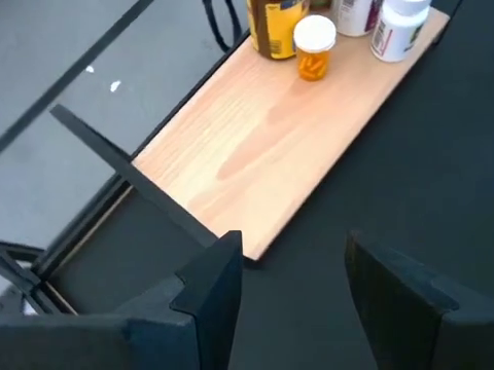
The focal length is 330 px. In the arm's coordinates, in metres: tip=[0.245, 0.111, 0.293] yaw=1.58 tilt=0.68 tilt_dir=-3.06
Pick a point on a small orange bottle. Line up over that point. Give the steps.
Small orange bottle: pixel (315, 48)
Where the gripper would land: (290, 286)
Gap right in the image ~ 0.034 m
Gap up in the image ~ 0.243 m
Image right, in the arm's axes = (cos(yaw), sin(yaw)) = (cos(1.58), sin(1.58)) = (-0.009, 1.000)
Image up, in the arm's axes = (-sin(yaw), cos(yaw)) = (-1.000, -0.009)
Move = gap right * image right + gap up * image up = 0.034 * (-0.009, 1.000) + 0.243 * (-1.000, -0.009) = (-0.243, 0.032) m
Target = tip + move = (0.245, 0.111) + (-0.243, 0.032) = (0.002, 0.143) m
Distance to move = sqrt((-0.243)**2 + 0.032**2) = 0.245 m
Lined up already (within 0.02 m)? 0.245 >= 0.02, so no
